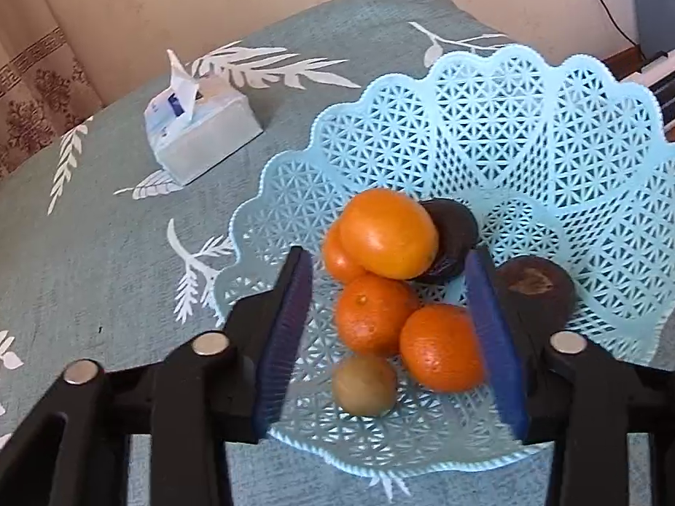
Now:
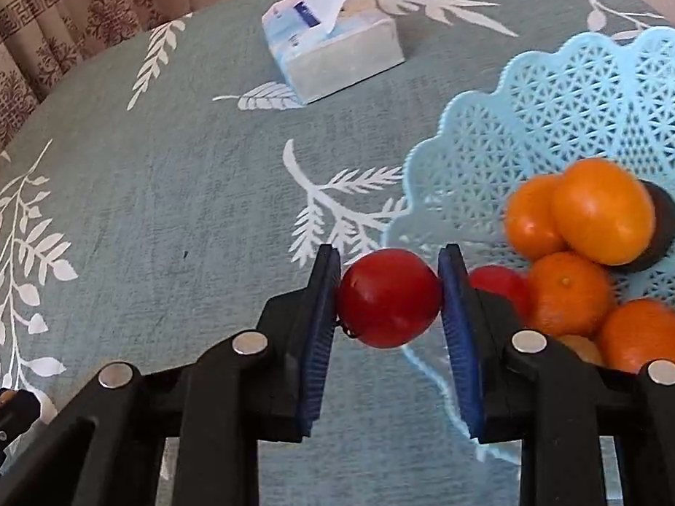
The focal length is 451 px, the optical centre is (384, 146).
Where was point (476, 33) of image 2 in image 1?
[324, 93]
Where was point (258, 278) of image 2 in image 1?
[152, 339]
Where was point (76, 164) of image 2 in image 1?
[11, 269]
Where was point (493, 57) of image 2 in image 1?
hidden
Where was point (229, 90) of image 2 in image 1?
[125, 183]
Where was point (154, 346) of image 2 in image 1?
hidden
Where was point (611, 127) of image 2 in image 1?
[424, 154]
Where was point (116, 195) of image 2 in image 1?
[45, 290]
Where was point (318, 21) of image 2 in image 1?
[183, 110]
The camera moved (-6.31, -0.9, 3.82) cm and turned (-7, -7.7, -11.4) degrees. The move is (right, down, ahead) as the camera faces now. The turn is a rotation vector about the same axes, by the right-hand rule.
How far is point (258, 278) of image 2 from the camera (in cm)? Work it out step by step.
Same point in image 1: (152, 339)
Lens distortion: too large to triangulate
Depth ≈ 23.5 cm
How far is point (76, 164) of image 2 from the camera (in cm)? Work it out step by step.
Same point in image 1: (11, 269)
Lens distortion: too large to triangulate
Depth ≈ 38.5 cm
